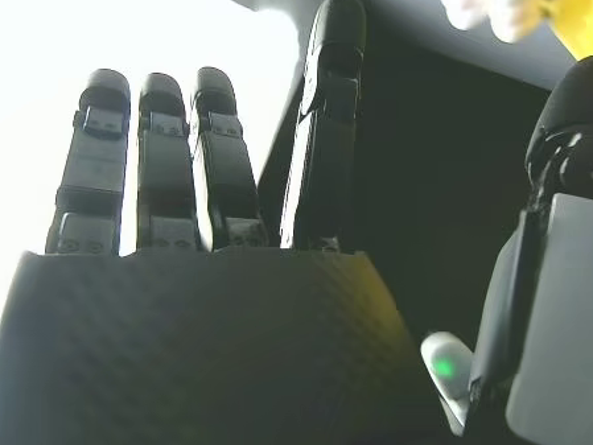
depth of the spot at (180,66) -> 427 millimeters
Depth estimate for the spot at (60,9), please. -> 326 millimeters
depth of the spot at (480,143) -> 745 millimeters
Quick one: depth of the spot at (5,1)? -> 295 millimeters
